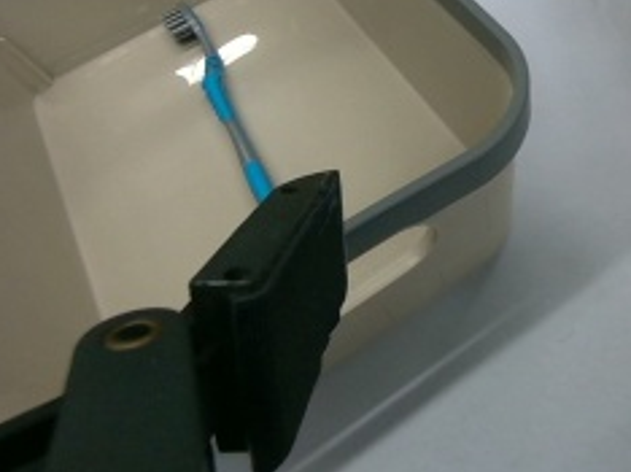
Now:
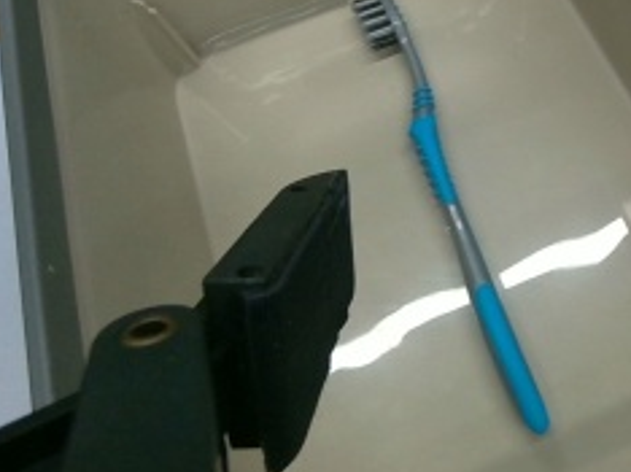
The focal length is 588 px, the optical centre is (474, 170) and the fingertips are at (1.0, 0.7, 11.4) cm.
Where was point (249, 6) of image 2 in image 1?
[85, 33]
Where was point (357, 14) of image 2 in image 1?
[167, 25]
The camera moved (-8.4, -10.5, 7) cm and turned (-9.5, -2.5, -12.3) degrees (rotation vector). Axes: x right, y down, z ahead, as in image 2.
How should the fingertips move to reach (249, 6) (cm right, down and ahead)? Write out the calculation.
Same point in image 1: (85, 33)
Lens distortion: small
Without the rotation = (85, 33) rotated by (9.5, 2.5, 12.3) degrees = (146, -151)
Shift in y = -151 - 6 = -157 px
Pixels from centre = -151 - 170 = -321 px
Depth = (focal length · move down - pixels from centre · move ahead) / shift = (588 · (-10.5) - (-321) · 7) / (-157) = (-6174 - (-2247)) / (-157) = -3927 / (-157) = 25.0 cm
Right of the camera = (x - centre x) · depth / focal length = (249 - 474) · 25.0 / 588 = -9.6 cm
Down from the camera = (y - centre y) · depth / focal length = (6 - 170) · 25.0 / 588 = -7.0 cm
From the fingertips = (right, down, depth) - fingertips = (-9.6, -7.0, 25.0) - (1.0, 0.7, 11.4) = (-10.6, -7.7, 13.6) cm
Between the fingers? no
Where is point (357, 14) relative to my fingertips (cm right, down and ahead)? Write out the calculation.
Same point in image 1: (167, 25)
Lens distortion: small
Without the rotation = (167, 25) rotated by (9.5, 2.5, 12.3) degrees = (230, -143)
Shift in y = -143 - 14 = -157 px
Pixels from centre = -143 - 170 = -313 px
Depth = (focal length · move down - pixels from centre · move ahead) / shift = (588 · (-10.5) - (-313) · 7) / (-157) = (-6174 - (-2191)) / (-157) = -3983 / (-157) = 25.4 cm
Right of the camera = (x - centre x) · depth / focal length = (357 - 474) · 25.4 / 588 = -5.1 cm
Down from the camera = (y - centre y) · depth / focal length = (14 - 170) · 25.4 / 588 = -6.7 cm
From the fingertips = (right, down, depth) - fingertips = (-5.1, -6.7, 25.4) - (1.0, 0.7, 11.4) = (-6.1, -7.4, 14.0) cm
Between the fingers? no
